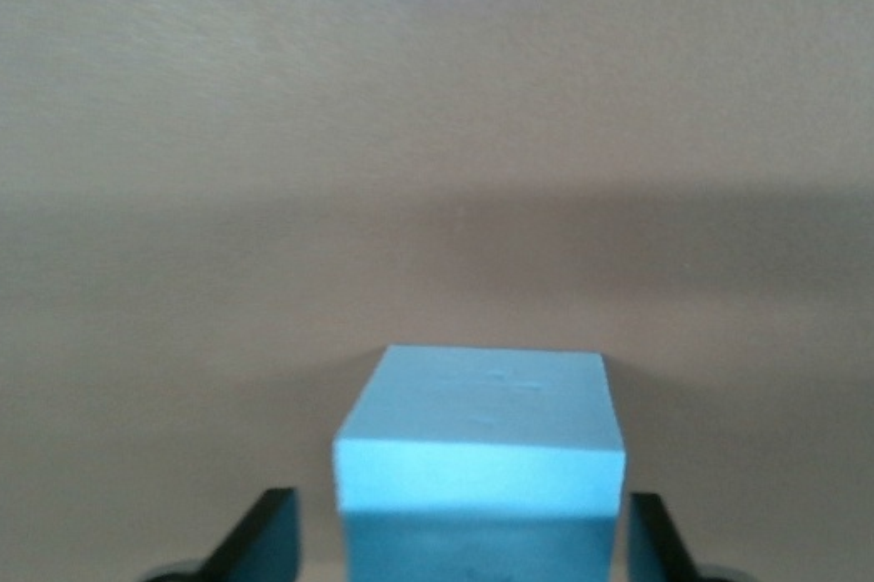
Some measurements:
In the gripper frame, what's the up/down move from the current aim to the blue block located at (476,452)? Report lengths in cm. Move 2.7 cm up.
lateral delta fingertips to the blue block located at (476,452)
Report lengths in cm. Should be 0.3 cm right.
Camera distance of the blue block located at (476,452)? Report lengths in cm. Close to 13.4 cm.
